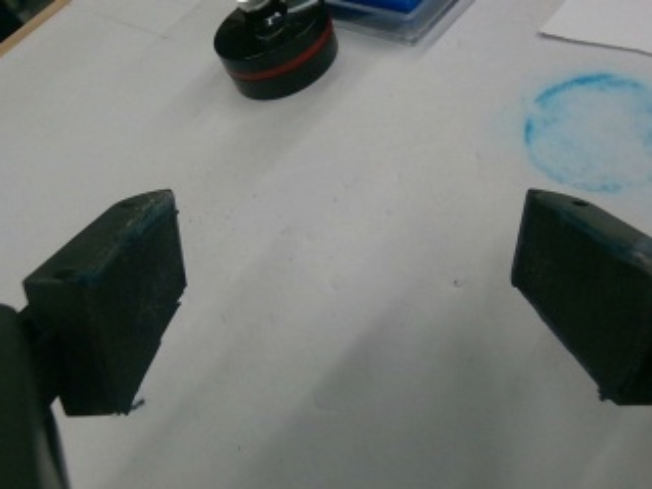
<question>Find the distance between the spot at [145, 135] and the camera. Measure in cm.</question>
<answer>21.6</answer>
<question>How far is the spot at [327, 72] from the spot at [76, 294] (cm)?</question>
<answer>15.9</answer>
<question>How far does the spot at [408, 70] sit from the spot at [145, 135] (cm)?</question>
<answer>12.8</answer>
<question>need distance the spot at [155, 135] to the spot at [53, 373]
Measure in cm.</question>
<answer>16.7</answer>
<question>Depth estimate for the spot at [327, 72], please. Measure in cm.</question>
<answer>19.6</answer>
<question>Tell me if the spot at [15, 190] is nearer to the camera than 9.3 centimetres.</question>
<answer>nope</answer>
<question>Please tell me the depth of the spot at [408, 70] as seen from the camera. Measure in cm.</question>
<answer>18.1</answer>
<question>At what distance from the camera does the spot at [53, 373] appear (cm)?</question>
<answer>6.8</answer>
